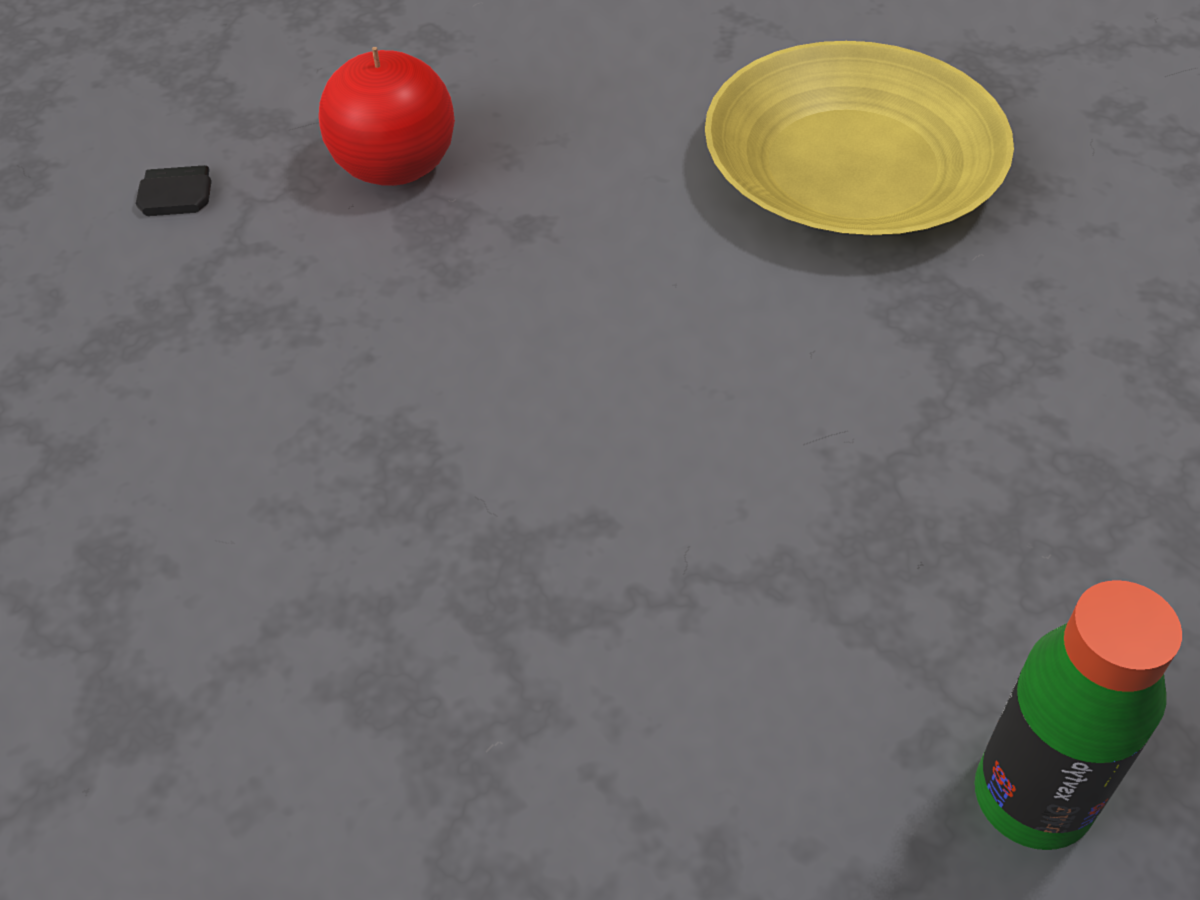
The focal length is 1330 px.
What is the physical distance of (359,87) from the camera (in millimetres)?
647

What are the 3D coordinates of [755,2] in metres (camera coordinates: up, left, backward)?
(0.265, -0.092, -0.789)

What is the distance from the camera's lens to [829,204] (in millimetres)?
670

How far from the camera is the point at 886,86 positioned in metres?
0.717

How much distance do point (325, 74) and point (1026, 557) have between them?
1.532 ft

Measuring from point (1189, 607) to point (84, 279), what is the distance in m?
0.522

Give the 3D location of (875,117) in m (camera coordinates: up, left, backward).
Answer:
(0.178, -0.147, -0.713)

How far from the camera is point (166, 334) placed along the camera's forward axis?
2.065 feet

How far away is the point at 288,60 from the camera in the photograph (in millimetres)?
763

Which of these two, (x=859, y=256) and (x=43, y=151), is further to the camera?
(x=43, y=151)

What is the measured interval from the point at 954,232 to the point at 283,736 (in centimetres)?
39.9

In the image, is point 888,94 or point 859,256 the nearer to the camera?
point 859,256

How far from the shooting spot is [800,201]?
2.206 ft

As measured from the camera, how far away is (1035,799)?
0.440 m

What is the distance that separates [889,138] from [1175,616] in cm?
37.8

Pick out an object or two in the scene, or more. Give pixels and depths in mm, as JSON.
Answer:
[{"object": "plug", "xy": [174, 190], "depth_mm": 683}]

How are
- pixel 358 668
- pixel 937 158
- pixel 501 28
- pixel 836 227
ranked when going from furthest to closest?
pixel 501 28, pixel 937 158, pixel 836 227, pixel 358 668

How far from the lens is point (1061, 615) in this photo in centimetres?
52.4
